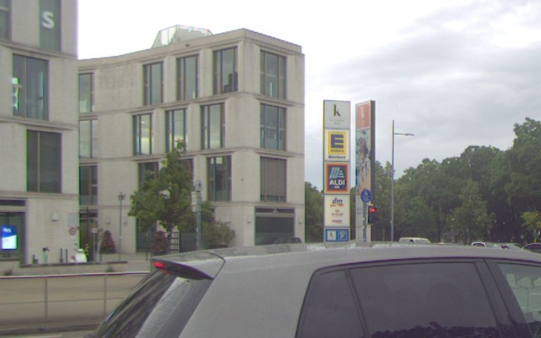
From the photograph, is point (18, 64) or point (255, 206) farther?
point (255, 206)

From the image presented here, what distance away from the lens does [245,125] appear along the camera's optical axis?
5034 centimetres

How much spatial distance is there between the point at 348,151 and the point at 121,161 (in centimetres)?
2613

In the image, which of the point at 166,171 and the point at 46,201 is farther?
the point at 46,201

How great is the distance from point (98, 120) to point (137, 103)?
5031 millimetres

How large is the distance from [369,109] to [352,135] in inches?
87.7

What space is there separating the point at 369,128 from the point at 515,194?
37677 mm

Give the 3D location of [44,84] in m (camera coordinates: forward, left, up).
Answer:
(41.36, 12.43, 4.47)

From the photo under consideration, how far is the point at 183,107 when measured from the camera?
54704 millimetres

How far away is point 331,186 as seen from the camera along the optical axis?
1557 inches

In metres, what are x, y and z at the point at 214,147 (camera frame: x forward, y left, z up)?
(51.93, 4.03, 1.55)

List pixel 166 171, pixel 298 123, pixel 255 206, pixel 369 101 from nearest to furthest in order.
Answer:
pixel 166 171, pixel 369 101, pixel 255 206, pixel 298 123

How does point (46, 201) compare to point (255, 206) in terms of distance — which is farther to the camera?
point (255, 206)

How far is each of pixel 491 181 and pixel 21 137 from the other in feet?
141

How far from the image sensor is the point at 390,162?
4909 centimetres

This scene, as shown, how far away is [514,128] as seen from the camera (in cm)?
6232

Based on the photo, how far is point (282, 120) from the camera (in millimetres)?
53408

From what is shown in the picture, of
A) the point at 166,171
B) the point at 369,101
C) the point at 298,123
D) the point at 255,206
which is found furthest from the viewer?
the point at 298,123

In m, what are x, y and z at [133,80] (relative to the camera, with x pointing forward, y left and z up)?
(59.08, 10.98, 6.94)

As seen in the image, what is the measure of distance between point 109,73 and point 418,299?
6014 cm

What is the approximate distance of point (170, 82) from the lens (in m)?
55.9

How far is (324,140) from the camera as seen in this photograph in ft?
130

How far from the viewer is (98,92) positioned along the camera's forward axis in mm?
61611
